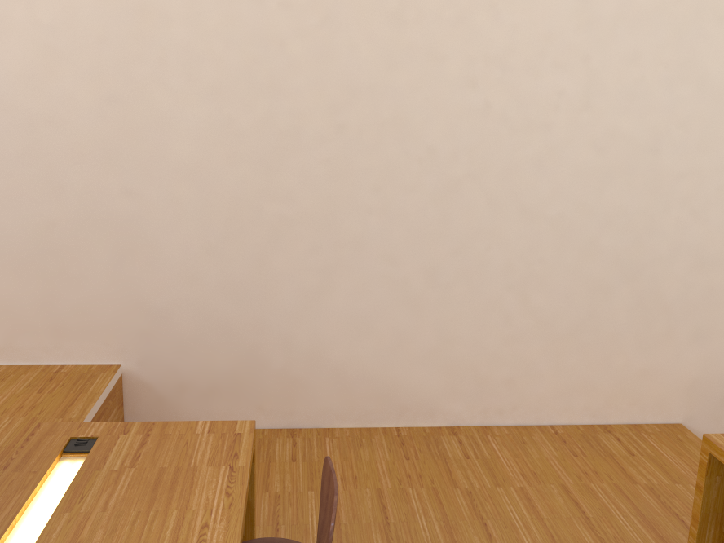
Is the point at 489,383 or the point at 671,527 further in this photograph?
the point at 489,383

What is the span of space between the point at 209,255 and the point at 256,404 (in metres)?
0.86

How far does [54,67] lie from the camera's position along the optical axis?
11.4ft

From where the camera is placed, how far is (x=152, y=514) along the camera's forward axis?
2.01 m

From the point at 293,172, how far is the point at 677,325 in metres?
2.31

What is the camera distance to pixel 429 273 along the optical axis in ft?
12.7

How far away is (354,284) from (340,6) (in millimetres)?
1400

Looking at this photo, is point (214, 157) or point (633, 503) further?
point (214, 157)

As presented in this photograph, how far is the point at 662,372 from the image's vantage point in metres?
4.12

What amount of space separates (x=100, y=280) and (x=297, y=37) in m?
1.58

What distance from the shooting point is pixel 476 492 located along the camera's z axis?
3.36 metres

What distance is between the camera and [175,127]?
141 inches

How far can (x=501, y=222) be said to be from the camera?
151 inches

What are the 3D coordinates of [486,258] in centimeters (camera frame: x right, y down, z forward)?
(67, -7, 388)

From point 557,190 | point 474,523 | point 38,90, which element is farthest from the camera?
point 557,190

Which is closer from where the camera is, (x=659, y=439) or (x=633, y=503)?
(x=633, y=503)

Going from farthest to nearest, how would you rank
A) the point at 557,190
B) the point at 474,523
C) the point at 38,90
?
the point at 557,190
the point at 38,90
the point at 474,523

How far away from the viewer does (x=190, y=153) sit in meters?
3.62

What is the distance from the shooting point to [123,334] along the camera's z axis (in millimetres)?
3791

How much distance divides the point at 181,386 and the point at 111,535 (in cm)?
200

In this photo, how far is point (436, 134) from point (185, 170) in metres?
1.29

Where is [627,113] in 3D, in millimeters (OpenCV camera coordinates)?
(1391, -827, 3777)

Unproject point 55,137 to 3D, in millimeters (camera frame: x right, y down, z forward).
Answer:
(-1495, -655, 3548)
